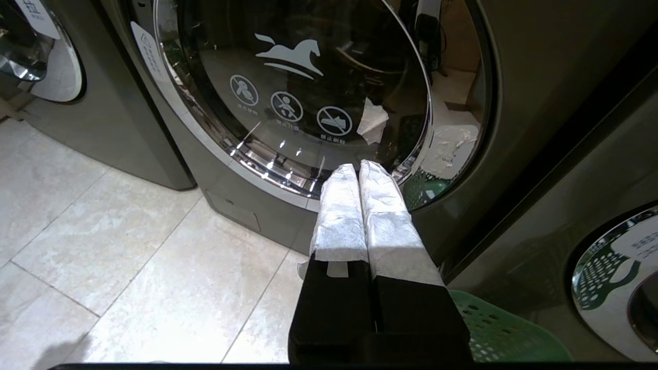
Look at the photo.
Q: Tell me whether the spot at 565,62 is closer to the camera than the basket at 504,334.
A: Yes
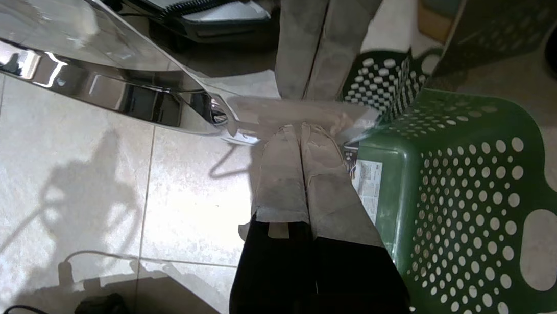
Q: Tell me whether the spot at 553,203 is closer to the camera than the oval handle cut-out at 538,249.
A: Yes
